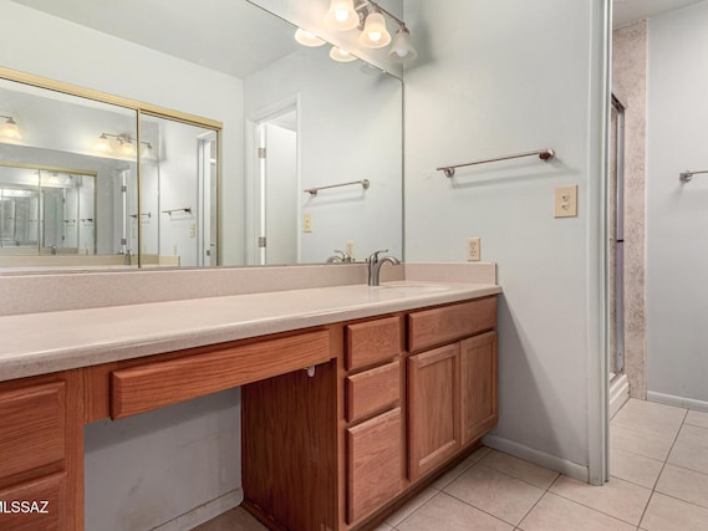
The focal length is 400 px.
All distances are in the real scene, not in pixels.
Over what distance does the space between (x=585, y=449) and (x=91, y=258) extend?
1950mm

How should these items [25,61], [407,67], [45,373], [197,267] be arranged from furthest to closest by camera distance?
[407,67]
[197,267]
[25,61]
[45,373]

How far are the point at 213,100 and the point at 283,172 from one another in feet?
1.36

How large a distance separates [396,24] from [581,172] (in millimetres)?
1254

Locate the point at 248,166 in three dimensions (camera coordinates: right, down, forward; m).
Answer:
(-0.43, -0.41, 1.61)

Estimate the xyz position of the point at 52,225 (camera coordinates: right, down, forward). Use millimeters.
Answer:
(-866, -114, 1111)

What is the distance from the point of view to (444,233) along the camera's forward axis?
6.64 ft

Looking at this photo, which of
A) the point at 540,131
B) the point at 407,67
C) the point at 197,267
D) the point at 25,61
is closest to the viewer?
the point at 25,61

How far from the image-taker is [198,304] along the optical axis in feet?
4.11

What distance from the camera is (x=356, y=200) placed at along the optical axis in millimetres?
2070

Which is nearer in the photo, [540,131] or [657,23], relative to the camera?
[540,131]

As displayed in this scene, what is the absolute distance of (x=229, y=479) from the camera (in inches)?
57.2

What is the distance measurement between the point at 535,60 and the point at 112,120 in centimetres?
168

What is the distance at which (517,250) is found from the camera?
70.8 inches

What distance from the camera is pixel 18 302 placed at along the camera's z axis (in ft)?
3.33

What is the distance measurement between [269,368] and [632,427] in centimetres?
215

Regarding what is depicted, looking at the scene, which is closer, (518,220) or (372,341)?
(372,341)

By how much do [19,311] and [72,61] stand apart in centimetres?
73

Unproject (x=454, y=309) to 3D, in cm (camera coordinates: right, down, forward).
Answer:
(39, 17, 156)

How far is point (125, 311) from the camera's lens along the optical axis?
42.6 inches

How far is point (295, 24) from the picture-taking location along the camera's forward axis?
67.2 inches

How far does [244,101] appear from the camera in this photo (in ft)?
5.16

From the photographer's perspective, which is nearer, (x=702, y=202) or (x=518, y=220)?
(x=518, y=220)
